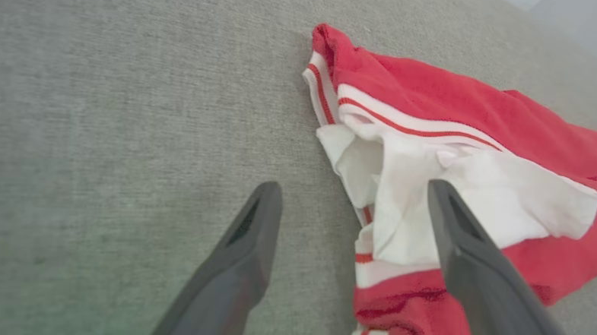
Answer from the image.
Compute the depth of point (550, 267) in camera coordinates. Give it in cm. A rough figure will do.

Roughly 19 centimetres.

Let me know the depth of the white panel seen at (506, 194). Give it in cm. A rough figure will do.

Roughly 16 centimetres.

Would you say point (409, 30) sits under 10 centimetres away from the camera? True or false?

False.

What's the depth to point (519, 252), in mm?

Roughly 179 millimetres.

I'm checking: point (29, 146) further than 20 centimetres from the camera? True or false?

False.

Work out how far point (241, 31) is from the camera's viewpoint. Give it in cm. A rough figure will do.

Roughly 19 centimetres.

